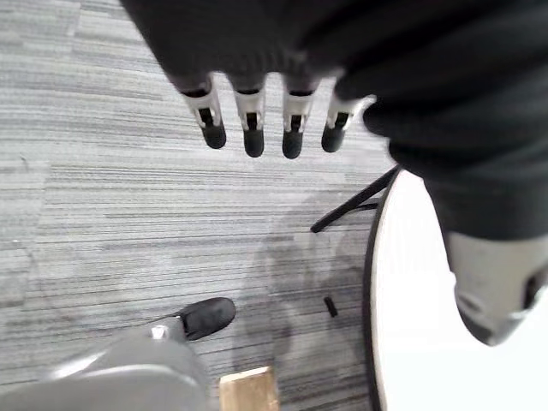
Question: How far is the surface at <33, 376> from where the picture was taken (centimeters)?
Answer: 41.4 centimeters

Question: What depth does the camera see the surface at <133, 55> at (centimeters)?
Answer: 67.5 centimeters

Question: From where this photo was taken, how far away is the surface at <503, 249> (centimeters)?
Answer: 7.0 centimeters

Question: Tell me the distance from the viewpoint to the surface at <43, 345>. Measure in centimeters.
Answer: 43.2 centimeters

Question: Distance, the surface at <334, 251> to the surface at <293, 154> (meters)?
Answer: 0.499 meters

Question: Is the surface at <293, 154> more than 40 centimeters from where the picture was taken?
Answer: No

